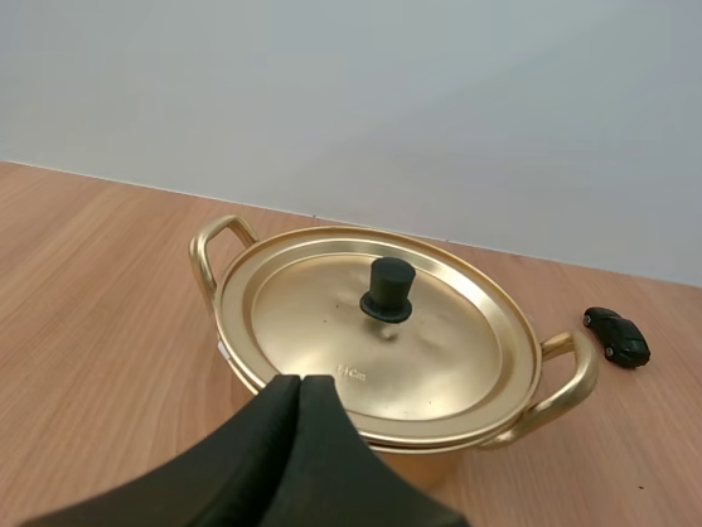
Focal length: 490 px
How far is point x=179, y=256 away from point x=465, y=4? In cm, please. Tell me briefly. Around 30.4 centimeters, point to point.
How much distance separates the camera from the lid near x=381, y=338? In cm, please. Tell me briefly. About 23.7 centimeters.
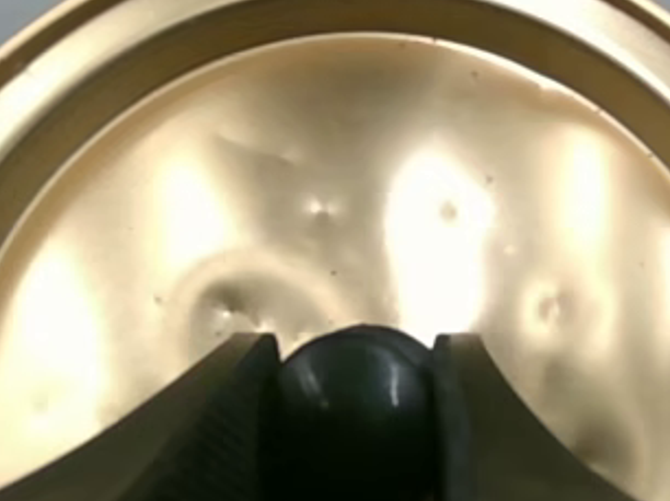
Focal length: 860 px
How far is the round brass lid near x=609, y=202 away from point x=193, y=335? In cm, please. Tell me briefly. Around 7.5 centimeters, point to point.
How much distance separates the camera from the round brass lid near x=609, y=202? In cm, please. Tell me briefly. About 14.6 centimeters.
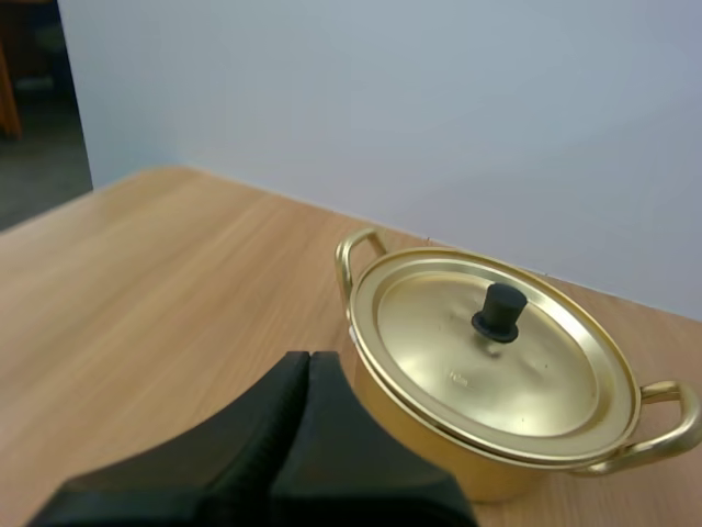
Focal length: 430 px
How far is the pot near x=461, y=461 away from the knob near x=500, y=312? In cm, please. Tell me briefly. Around 8.1 centimeters, point to point.
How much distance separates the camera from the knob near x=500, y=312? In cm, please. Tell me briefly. About 23.5 centimeters.
